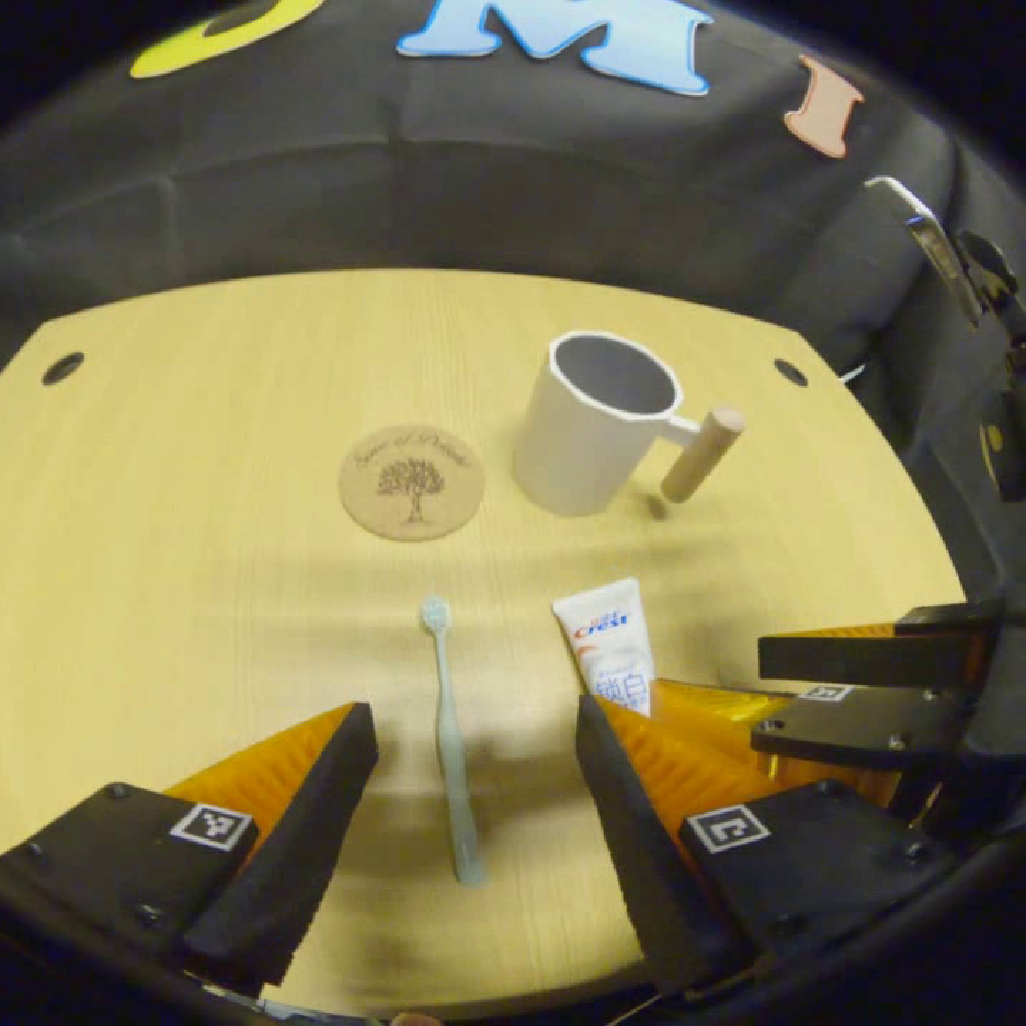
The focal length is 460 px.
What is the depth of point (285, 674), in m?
0.205
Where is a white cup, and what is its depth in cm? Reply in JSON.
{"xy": [590, 379], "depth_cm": 25.5}
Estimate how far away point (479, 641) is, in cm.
23.3
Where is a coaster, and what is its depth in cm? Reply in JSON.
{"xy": [413, 475], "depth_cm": 28.4}
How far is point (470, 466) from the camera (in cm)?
29.4
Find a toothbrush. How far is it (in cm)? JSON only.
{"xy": [470, 871], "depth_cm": 15.6}
